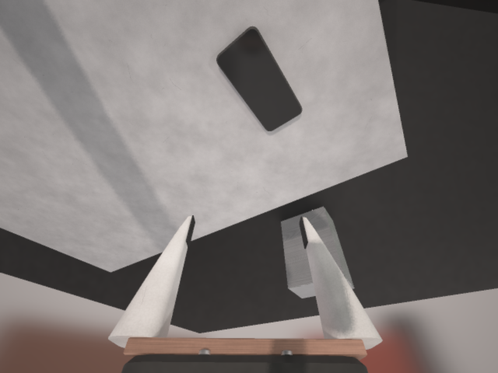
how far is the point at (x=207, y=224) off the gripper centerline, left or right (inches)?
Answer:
left 4.4 in
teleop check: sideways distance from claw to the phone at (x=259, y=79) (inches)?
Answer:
right 0.6 in
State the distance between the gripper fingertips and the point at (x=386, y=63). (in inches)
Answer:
approx. 12.3 in
